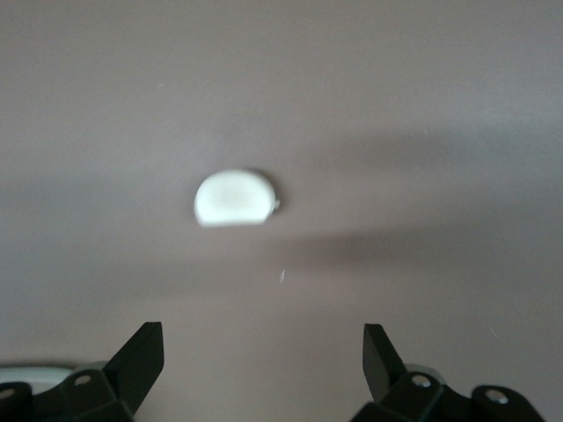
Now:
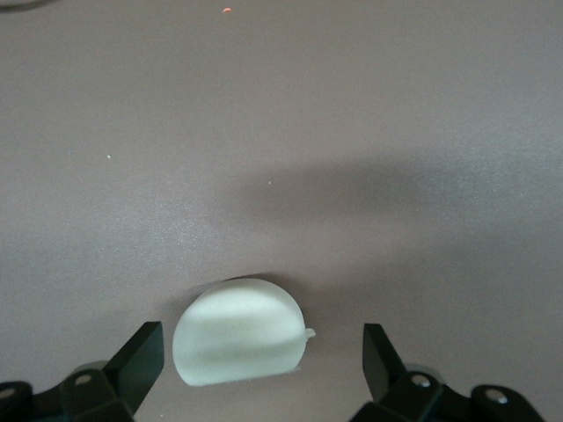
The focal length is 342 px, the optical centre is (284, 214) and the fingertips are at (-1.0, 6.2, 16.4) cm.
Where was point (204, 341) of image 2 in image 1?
[213, 200]
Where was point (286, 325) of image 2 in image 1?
[261, 197]
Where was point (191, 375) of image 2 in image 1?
[203, 215]
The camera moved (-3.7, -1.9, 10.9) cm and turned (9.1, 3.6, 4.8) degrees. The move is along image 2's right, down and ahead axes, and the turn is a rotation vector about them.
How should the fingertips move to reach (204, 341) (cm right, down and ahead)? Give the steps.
Match in image 1: (213, 200)
Lens distortion: small
With the camera's turn undone = (213, 200) rotated by (-9.1, -3.6, -4.8) degrees = (191, 262)
Disparity in y = 262 - 341 = -79 px
Pixels from centre = 262 - 214 = 48 px
Depth = (focal length * move down - pixels from centre * move ahead) / disparity = (342 * (-1.9) - 48 * 10.9) / (-79) = (-649.8 - 523.2) / (-79) = -1173 / (-79) = 14.8 cm
Right of the camera = (x - centre x) * depth / focal length = (204 - 284) * 14.8 / 342 = -3.5 cm
Down from the camera = (y - centre y) * depth / focal length = (341 - 214) * 14.8 / 342 = 5.5 cm
Offset = (right, down, depth) - fingertips = (-3.5, 5.5, 14.8) - (-1.0, 6.2, 16.4) = (-2.5, -0.7, -1.6) cm
Would closing now pinch that exact spot? maybe
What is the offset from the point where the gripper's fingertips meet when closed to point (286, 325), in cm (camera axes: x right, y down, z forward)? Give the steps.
Match in image 1: (261, 197)
Lens distortion: small
With the camera's turn undone = (261, 197) rotated by (-9.1, -3.6, -4.8) degrees = (240, 254)
Disparity in y = 254 - 325 = -71 px
Pixels from centre = 254 - 214 = 40 px
Depth = (focal length * move down - pixels from centre * move ahead) / disparity = (342 * (-1.9) - 40 * 10.9) / (-71) = (-649.8 - 436) / (-71) = -1085.8 / (-71) = 15.3 cm
Right of the camera = (x - centre x) * depth / focal length = (286 - 284) * 15.3 / 342 = 0.1 cm
Down from the camera = (y - centre y) * depth / focal length = (325 - 214) * 15.3 / 342 = 5.0 cm
Offset = (right, down, depth) - fingertips = (0.1, 5.0, 15.3) - (-1.0, 6.2, 16.4) = (1.1, -1.2, -1.1) cm
Would closing now pinch that exact spot? maybe
